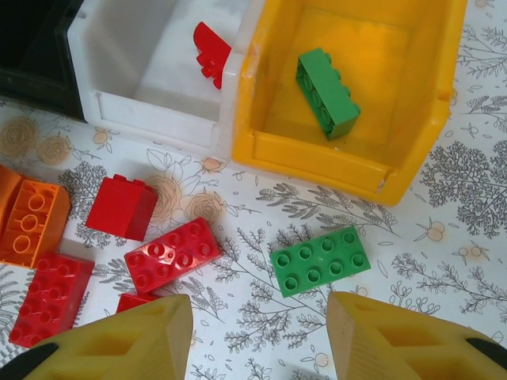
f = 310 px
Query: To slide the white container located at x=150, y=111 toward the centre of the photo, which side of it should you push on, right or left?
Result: left
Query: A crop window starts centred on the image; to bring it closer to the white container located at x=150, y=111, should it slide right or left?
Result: left
